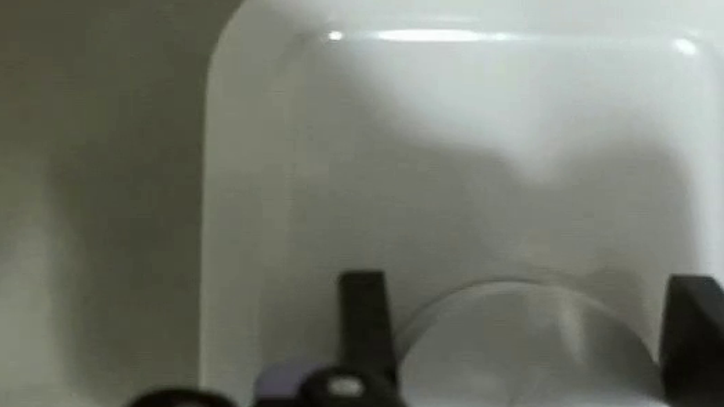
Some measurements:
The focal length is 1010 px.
Q1. What distance separates the point at column 205, row 31 from the camera? In cm, please.
A1. 30.8

Q2. Pick the nearer of the point at column 551, row 228 and the point at column 73, row 68.
A2. point at column 551, row 228

Q3. What's the distance to the point at column 125, row 304 from the camera position? In cm, please.
A3. 30.7

Q4. Depth reading at the point at column 623, row 337? In cm, please.
A4. 16.8

Q5. the depth at the point at column 60, row 389? In cm, please.
A5. 30.6

